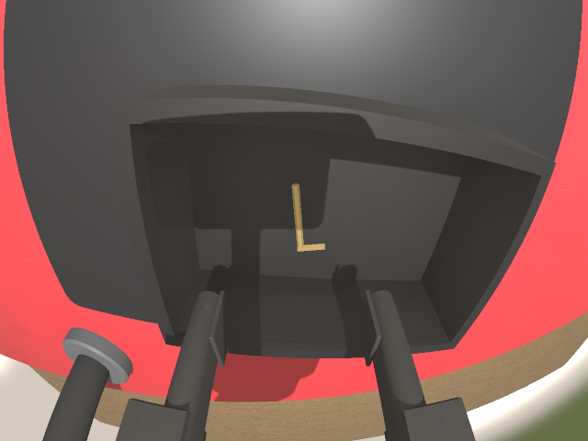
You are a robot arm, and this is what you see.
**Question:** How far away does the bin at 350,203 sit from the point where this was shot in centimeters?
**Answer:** 15.3

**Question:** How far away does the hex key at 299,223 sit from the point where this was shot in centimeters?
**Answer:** 15.5

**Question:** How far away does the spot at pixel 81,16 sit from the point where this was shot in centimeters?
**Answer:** 9.2

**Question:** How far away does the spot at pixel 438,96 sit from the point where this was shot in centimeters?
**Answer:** 12.4

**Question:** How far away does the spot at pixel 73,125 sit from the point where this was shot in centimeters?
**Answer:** 12.5

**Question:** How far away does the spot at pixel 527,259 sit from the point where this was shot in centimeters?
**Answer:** 18.7

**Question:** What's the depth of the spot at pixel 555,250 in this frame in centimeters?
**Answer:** 18.4

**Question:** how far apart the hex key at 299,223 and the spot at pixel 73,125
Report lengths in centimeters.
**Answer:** 15.1

